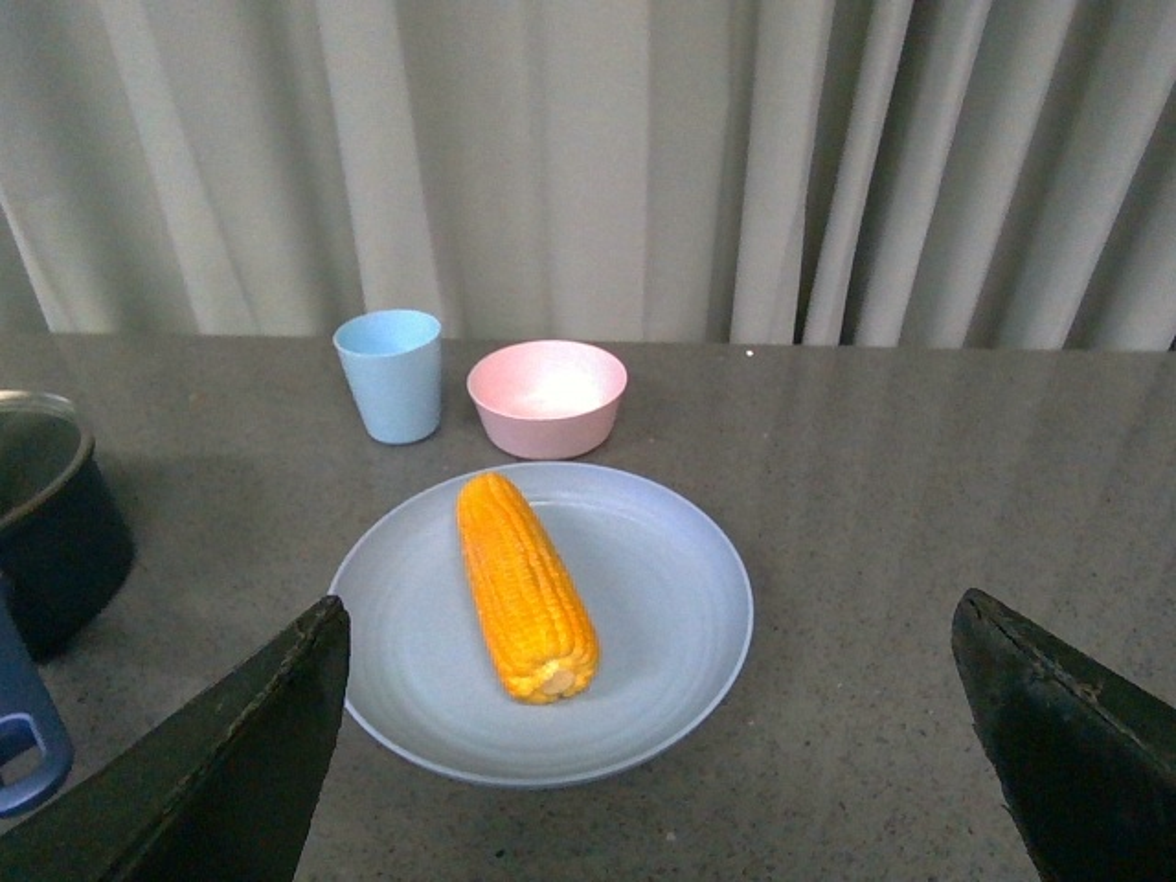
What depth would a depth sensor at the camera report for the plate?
The camera sees the plate at a depth of 17.0 inches.

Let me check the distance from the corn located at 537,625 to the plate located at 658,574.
The estimated distance from the plate located at 658,574 to the corn located at 537,625 is 4.2 inches.

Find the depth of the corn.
The corn appears at a camera distance of 13.7 inches.

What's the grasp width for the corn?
The width of the corn is 1.9 inches.

